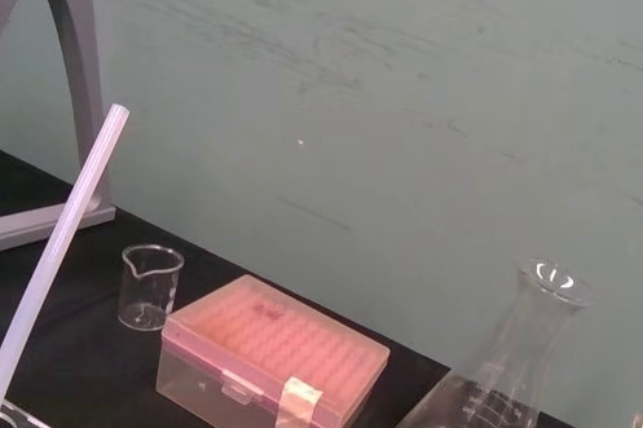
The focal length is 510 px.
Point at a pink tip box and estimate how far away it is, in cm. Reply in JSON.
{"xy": [238, 344], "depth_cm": 29.2}
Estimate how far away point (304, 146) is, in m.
0.697
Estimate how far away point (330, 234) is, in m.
0.728
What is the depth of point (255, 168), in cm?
73.1
